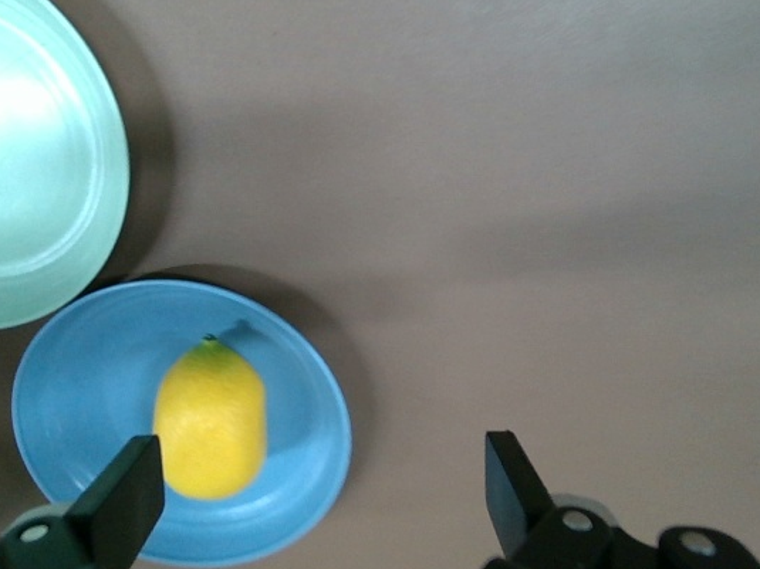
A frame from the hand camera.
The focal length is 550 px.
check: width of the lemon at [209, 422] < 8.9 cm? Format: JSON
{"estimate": true}

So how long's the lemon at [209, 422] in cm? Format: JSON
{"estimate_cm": 8.4}

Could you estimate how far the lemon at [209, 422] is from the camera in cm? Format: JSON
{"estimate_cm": 28.2}

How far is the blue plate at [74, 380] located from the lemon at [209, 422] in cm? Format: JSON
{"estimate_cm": 10.2}

